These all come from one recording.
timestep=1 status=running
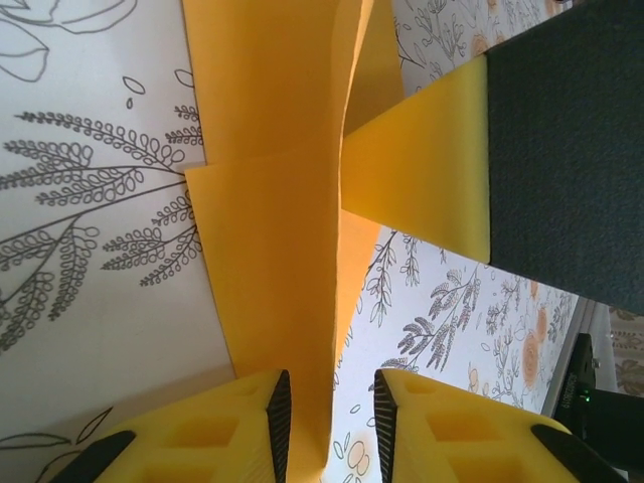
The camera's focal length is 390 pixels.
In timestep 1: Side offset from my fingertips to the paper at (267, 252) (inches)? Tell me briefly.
0.6 inches to the left, approximately.
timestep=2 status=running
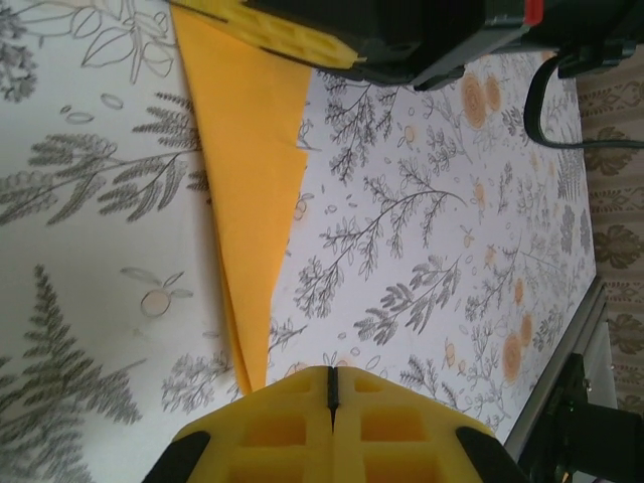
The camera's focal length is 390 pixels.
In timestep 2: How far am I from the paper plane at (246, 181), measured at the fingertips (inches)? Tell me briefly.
Around 3.0 inches, I'd say.
